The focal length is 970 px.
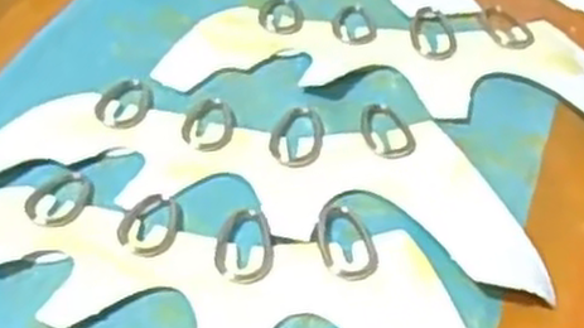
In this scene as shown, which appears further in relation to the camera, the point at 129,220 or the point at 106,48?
the point at 106,48

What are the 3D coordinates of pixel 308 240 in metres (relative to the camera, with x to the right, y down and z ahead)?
(0.006, 0.028, 0.355)

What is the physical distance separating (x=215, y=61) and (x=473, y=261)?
0.14 m

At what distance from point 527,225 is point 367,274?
7.0 cm

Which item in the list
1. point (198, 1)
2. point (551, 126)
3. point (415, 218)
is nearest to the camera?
point (415, 218)

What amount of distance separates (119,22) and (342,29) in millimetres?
100

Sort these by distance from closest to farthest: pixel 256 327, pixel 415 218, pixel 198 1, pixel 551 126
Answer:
1. pixel 256 327
2. pixel 415 218
3. pixel 551 126
4. pixel 198 1

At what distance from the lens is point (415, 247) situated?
0.35 meters

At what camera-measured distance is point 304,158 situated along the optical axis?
1.260 feet

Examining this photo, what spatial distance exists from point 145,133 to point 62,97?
0.04 m

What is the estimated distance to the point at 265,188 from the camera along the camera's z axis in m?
0.37

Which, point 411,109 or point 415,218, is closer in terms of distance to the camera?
point 415,218

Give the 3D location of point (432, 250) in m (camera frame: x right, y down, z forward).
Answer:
(0.051, 0.031, 0.352)

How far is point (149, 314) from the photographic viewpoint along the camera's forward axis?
33.0 centimetres

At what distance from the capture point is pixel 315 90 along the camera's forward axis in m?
0.41

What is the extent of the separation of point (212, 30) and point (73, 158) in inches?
3.69

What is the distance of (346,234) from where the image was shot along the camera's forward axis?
359 millimetres

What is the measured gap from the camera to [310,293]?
340 millimetres

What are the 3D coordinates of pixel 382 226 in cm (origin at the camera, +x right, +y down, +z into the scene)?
(3.4, 2.3, 36.1)

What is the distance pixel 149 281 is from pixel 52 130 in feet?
0.28

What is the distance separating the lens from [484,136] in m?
0.40

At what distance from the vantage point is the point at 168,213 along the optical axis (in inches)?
14.18

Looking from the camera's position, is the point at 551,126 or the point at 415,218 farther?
the point at 551,126
